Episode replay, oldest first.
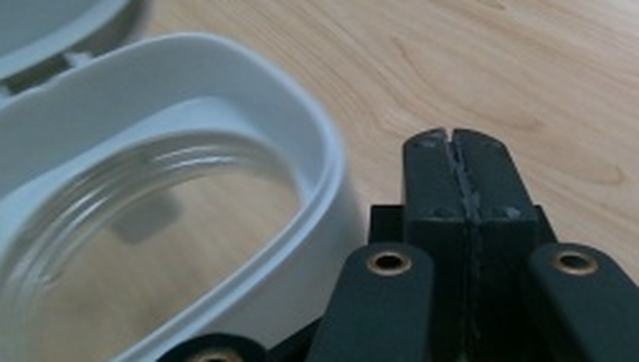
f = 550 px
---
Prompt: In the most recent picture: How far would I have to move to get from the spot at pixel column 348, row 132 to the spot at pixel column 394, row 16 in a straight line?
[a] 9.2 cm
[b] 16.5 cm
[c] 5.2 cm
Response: [a]

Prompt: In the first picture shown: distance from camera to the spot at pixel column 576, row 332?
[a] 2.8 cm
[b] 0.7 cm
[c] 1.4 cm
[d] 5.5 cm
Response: [d]

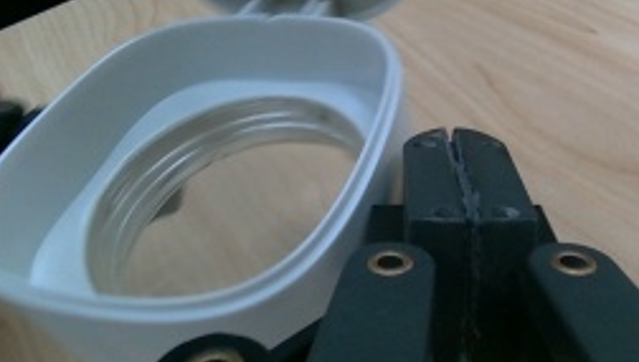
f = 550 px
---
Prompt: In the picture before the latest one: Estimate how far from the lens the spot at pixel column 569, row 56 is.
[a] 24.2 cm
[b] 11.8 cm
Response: [a]

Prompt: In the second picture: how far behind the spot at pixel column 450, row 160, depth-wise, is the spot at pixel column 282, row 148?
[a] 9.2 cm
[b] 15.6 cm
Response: [b]

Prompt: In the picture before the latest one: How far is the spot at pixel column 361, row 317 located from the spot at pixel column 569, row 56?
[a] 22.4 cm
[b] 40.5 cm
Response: [a]

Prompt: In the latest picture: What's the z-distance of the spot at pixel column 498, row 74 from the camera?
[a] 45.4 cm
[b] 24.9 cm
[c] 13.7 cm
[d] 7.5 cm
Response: [b]

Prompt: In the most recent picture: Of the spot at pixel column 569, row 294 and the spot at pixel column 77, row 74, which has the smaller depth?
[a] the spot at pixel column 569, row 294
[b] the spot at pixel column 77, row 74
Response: [a]

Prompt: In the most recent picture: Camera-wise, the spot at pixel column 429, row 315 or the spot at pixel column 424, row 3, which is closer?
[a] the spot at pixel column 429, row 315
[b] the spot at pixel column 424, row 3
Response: [a]

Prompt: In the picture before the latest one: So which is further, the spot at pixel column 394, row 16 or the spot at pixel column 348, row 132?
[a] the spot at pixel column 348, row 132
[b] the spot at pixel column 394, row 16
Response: [b]

